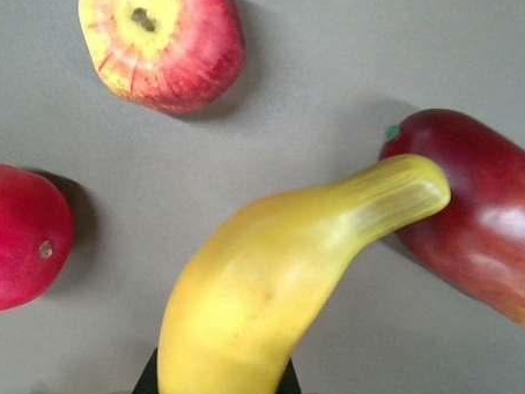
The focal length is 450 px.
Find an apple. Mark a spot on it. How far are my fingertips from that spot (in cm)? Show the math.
Where the fingertips would meet: at (221, 390), depth ~ 16.4 cm
Apple: at (160, 25), depth ~ 17.4 cm
Forward = object depth - fingertip depth = 17.4 - 16.4 = 1.0 cm
Right of the fingertips ~ -2.5 cm
Down from the fingertips ~ -13.8 cm
Total distance = sqrt(forward**2 + right**2 + down**2) = sqrt(1.0**2 + (-2.5)**2 + (-13.8)**2) = 14.1 cm
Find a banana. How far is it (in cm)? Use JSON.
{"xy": [246, 321], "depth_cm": 12.6}
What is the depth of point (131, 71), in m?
0.178
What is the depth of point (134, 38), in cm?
17.5
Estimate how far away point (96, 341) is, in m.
0.275
